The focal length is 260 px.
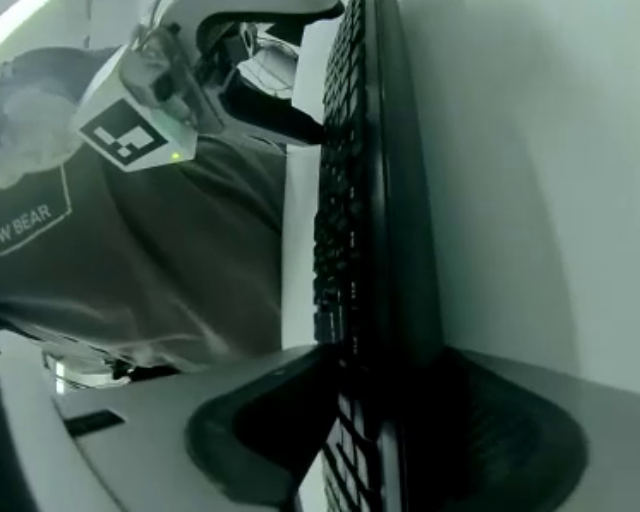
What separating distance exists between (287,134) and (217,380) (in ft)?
0.630

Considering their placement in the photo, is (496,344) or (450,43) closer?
(496,344)

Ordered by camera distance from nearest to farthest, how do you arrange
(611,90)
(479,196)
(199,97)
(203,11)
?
(611,90) → (479,196) → (203,11) → (199,97)

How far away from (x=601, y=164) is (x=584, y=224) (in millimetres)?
19

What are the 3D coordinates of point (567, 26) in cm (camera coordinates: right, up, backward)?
(8.2, 8.2, -4.2)

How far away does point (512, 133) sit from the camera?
0.227 feet

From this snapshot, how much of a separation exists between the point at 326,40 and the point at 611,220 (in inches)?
16.12

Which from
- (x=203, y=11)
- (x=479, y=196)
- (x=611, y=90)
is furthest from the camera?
(x=203, y=11)

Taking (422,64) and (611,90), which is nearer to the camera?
(611,90)

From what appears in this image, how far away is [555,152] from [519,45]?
0.053m

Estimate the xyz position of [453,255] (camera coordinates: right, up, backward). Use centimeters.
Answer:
(5.3, -0.1, -9.5)

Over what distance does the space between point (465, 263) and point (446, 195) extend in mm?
33

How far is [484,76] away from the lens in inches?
3.10

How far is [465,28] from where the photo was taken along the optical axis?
8.7cm

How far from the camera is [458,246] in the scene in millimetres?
93

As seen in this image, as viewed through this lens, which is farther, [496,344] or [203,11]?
[203,11]

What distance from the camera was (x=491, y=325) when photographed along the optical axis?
0.252 ft

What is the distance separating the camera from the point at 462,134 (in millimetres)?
91

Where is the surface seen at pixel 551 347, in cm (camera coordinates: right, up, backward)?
(6.5, -3.0, -5.6)

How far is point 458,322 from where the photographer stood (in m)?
0.090

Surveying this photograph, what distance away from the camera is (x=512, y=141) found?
2.72 inches

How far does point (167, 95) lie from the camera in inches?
6.61
